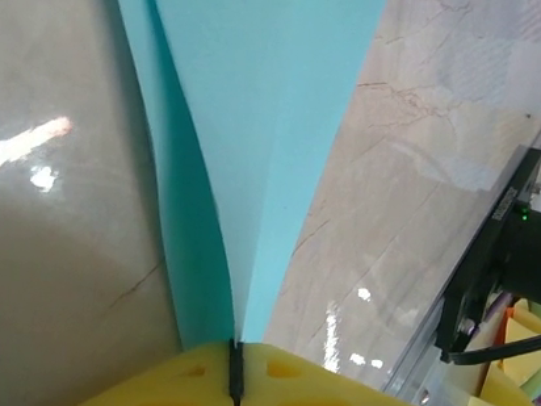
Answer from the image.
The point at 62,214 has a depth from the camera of 0.06 m.
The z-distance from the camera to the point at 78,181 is 0.06 m.
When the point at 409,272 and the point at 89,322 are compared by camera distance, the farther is the point at 409,272.
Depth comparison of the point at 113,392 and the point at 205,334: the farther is the point at 205,334.
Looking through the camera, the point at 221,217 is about 0.09 m away.
